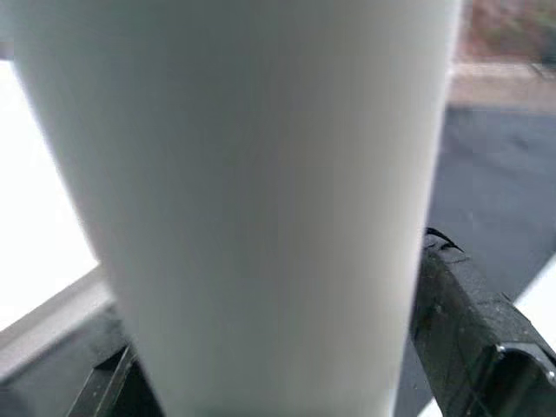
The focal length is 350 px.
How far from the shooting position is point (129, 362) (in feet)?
0.21

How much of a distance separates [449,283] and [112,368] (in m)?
0.07

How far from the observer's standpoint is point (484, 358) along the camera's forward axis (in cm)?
5.8

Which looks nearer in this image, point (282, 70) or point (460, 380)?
point (282, 70)

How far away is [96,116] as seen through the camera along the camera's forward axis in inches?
1.64

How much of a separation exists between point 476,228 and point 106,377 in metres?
0.35

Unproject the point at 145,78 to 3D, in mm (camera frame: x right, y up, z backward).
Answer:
(-15, 14, -38)

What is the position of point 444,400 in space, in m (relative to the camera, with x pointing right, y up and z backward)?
(0.032, -0.038, -0.067)

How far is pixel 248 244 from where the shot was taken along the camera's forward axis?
0.150ft

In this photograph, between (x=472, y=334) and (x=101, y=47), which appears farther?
(x=472, y=334)

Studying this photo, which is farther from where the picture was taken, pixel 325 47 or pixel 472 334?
pixel 472 334

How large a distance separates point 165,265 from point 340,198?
2.6cm

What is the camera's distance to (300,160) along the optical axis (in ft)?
0.14

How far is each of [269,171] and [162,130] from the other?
0.044ft

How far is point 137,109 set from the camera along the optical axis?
4.0cm

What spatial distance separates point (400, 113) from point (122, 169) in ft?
0.12

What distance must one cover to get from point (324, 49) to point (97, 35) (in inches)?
0.96

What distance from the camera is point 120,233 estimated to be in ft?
0.16

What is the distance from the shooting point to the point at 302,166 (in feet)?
0.14

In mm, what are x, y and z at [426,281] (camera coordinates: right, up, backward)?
(31, -16, -74)

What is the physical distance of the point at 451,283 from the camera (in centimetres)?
6.8
